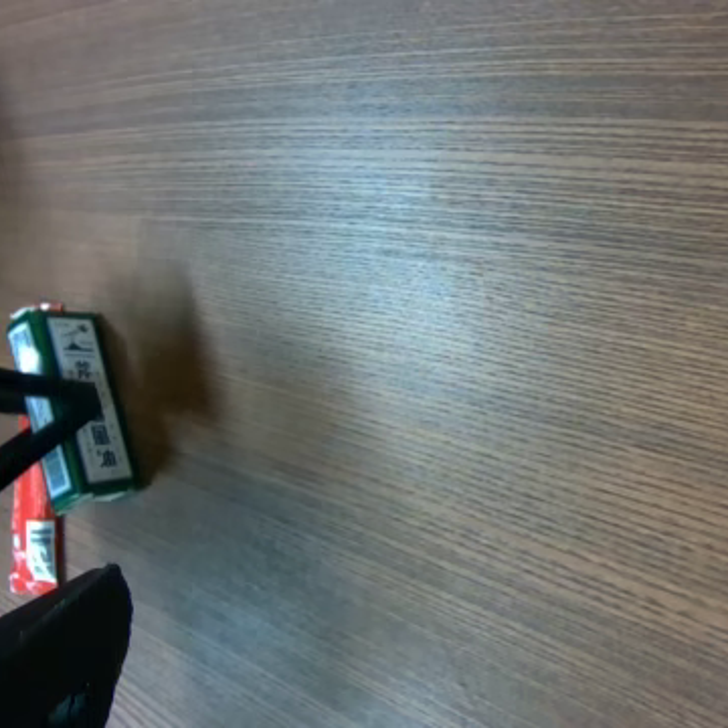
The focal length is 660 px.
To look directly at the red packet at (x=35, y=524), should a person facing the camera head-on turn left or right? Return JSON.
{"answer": "right"}
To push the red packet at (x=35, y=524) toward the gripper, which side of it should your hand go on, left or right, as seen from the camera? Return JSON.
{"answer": "left"}
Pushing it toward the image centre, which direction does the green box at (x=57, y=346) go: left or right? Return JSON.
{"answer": "right"}
